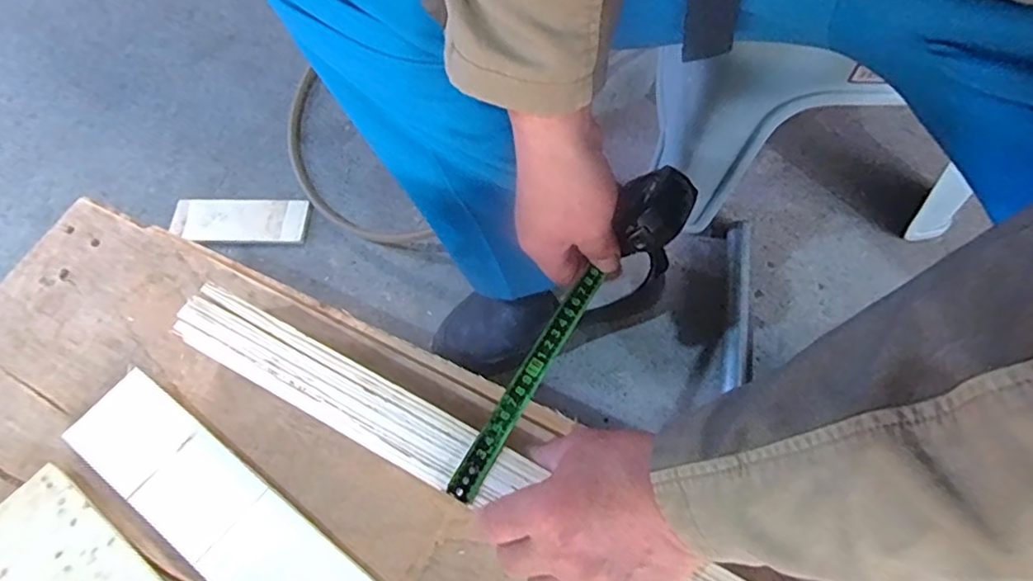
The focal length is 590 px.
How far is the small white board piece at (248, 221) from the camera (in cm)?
77.8
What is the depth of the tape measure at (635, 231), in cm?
41.7
